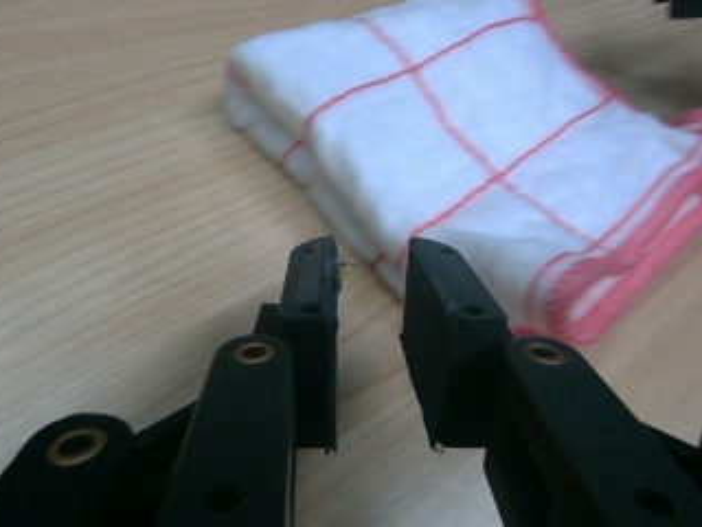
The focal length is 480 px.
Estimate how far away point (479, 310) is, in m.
0.076
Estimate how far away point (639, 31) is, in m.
0.277
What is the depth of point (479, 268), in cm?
12.0
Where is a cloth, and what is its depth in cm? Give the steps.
Location: (448, 135)
Edges: (274, 33), (663, 263)
Size in pixels = √((663 − 274)² + (263 − 33)²) = 452 px
Physical size ≈ 14.2 cm
Distance from the camera = focal length × physical size ÷ size in pixels = 480 × 14.2 ÷ 452 = 15.1 cm
